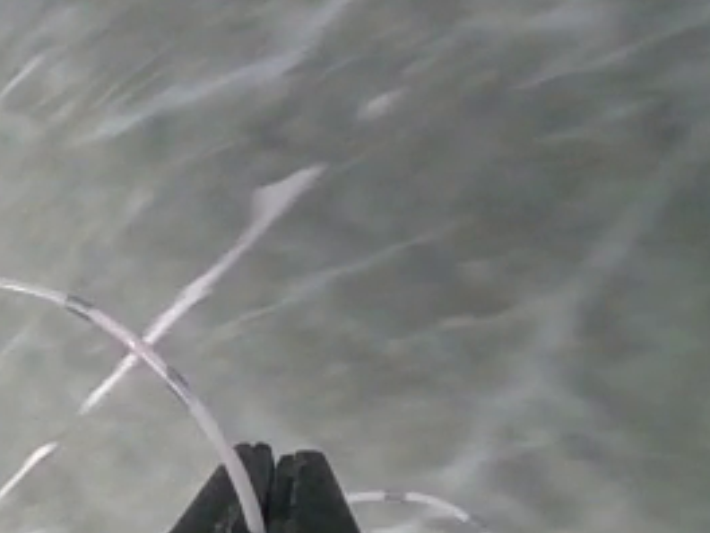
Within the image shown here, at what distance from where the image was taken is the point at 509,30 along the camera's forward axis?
306 mm

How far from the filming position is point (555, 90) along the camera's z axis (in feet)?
0.972

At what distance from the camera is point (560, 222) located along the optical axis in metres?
0.287

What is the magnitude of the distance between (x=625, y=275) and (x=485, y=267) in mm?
35

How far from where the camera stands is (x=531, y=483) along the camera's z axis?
27.5 centimetres

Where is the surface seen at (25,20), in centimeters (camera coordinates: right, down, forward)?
(-11.0, -8.2, 39.1)

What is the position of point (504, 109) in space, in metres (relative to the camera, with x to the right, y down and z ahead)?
(0.038, -0.040, 0.302)

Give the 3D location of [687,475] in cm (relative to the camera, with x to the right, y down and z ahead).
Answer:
(7.4, 4.7, 26.0)

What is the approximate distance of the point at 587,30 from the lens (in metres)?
0.296

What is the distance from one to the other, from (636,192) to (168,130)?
0.144m

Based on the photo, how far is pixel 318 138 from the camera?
0.326 meters

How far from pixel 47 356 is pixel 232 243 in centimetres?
7.2

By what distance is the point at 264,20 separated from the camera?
34.4 centimetres

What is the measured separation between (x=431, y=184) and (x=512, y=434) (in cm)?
6.9

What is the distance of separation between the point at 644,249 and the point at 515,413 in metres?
0.049

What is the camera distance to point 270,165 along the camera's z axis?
1.088ft

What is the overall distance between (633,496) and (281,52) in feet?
0.525

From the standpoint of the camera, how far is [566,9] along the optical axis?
0.300 m
